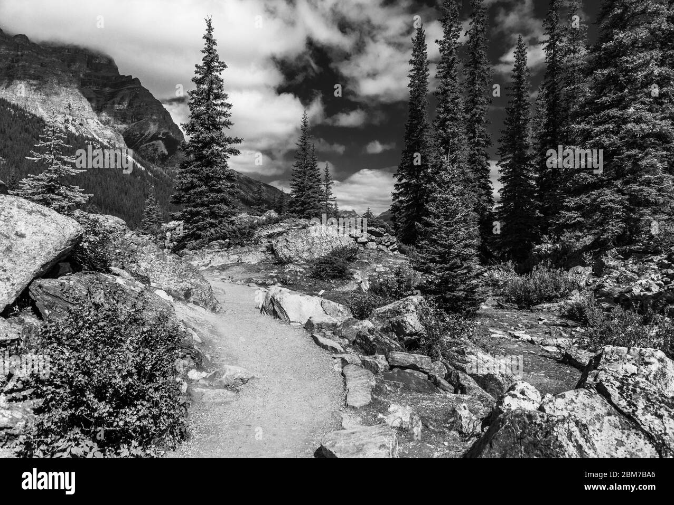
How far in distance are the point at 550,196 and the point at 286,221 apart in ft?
63.4

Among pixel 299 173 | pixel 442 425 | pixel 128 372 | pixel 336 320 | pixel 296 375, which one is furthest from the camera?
pixel 299 173

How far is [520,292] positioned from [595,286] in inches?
104

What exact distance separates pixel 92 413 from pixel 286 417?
3.11 metres

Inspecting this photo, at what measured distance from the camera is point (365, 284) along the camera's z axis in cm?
1565

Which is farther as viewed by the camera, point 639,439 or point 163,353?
point 163,353

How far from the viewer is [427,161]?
27.7 m

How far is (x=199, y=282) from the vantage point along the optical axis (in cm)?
1174

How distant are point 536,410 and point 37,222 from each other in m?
9.27

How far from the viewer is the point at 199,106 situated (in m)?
24.0

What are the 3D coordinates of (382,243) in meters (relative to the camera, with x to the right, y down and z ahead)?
(3.75, -0.74, 25.46)

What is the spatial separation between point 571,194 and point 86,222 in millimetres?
22696

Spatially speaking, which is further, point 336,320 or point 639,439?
point 336,320

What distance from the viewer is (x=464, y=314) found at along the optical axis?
10942mm

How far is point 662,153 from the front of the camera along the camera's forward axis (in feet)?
45.7

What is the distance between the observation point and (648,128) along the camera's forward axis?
46.0 ft

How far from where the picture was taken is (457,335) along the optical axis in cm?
929

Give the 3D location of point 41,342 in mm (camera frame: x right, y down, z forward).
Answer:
(-4590, 1406, 4828)

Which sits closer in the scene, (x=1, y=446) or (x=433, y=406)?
(x=1, y=446)

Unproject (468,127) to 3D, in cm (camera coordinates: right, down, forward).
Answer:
(1328, -1259, 3106)

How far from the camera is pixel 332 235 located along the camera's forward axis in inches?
861

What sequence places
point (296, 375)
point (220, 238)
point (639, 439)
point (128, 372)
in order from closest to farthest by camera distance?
point (639, 439) < point (128, 372) < point (296, 375) < point (220, 238)
